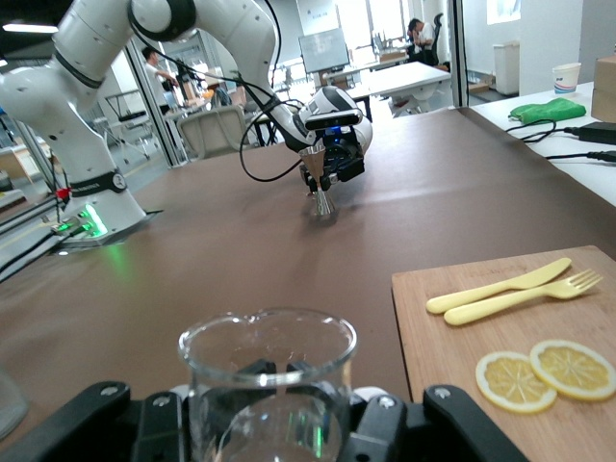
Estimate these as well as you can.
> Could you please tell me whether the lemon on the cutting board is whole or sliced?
Sliced
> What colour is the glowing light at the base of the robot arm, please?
Green
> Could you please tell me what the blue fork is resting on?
The fork is yellow; it's on a wooden board.
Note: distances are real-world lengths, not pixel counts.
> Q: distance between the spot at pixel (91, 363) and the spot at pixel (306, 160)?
45.2 centimetres
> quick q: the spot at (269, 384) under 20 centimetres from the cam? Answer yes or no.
yes
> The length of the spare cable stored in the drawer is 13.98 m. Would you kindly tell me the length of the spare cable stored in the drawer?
The spare cable stored in the drawer is 13.98 m long.
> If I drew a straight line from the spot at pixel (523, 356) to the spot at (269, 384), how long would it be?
29.2 centimetres
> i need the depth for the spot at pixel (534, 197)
60.4 centimetres
